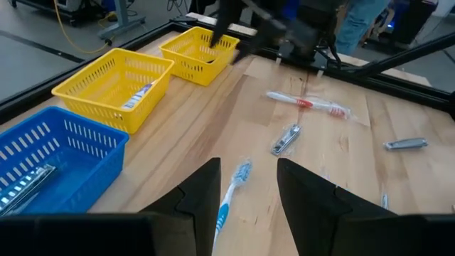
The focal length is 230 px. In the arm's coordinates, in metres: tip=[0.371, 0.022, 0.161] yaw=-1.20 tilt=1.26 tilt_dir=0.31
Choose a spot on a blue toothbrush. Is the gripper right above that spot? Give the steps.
Blue toothbrush: at (231, 191)
Where the gripper would land: below the image
Error right in the image: about 0.019 m
Error up in the image: about 0.104 m
Image right, in the arm's axes = (cos(yaw), sin(yaw)) = (cos(-1.20), sin(-1.20)) = (0.362, -0.932)
Image up, in the arm's axes = (-sin(yaw), cos(yaw)) = (0.932, 0.362)
Move = error right * image right + error up * image up = 0.019 * (0.362, -0.932) + 0.104 * (0.932, 0.362) = (0.104, 0.020) m
Target = tip + move = (0.371, 0.022) + (0.104, 0.020) = (0.475, 0.042) m
Distance to move = sqrt(0.104^2 + 0.020^2) = 0.106 m
Lined up (within 0.02 m)? 0.106 >= 0.02, so no
